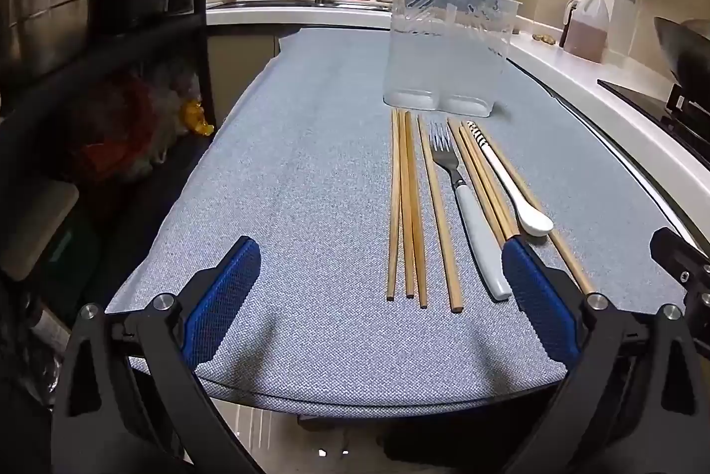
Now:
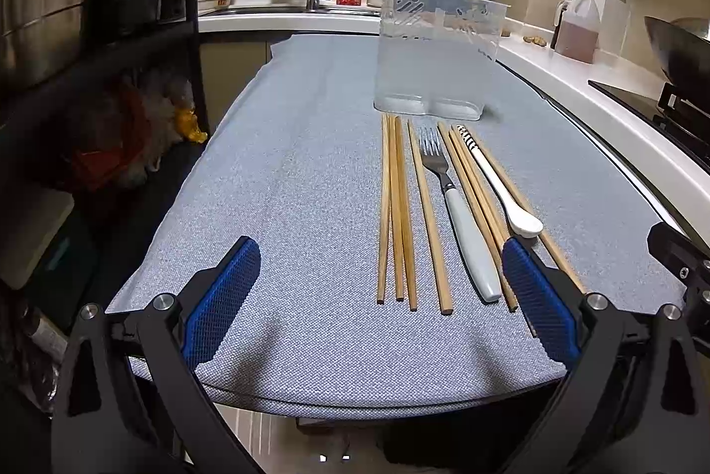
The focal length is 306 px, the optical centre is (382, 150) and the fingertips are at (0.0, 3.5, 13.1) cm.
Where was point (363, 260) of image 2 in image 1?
[373, 256]
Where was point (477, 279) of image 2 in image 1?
[487, 277]
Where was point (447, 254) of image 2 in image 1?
[458, 251]
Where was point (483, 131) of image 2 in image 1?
[493, 128]
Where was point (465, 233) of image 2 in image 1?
[475, 231]
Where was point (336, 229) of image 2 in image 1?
[345, 224]
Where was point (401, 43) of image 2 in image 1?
[412, 38]
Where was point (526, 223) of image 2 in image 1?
[537, 222]
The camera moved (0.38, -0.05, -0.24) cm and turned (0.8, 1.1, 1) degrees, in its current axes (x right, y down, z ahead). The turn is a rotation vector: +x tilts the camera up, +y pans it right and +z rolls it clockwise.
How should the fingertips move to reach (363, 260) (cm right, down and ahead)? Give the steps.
Same point in image 1: (373, 256)
Lens distortion: small
Corrected for the turn = (373, 256) rotated by (-0.8, -1.1, -1) degrees = (369, 261)
Disparity in x = 369 - 363 = 6 px, too small to triangulate
Estimated depth ≈ 18.0 cm
Right of the camera ≈ -1.1 cm
Down from the camera ≈ 6.8 cm
Offset = (right, down, depth) - fingertips = (-1.1, 6.8, 18.0) - (0.0, 3.5, 13.1) = (-1.1, 3.3, 4.9) cm
Between the fingers? no
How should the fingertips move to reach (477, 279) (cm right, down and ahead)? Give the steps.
Same point in image 1: (487, 277)
Lens distortion: too large to triangulate
Estimated depth ≈ 16.5 cm
Right of the camera ≈ 5.7 cm
Down from the camera ≈ 7.7 cm
Offset = (right, down, depth) - fingertips = (5.7, 7.7, 16.5) - (0.0, 3.5, 13.1) = (5.7, 4.2, 3.4) cm
Between the fingers? no
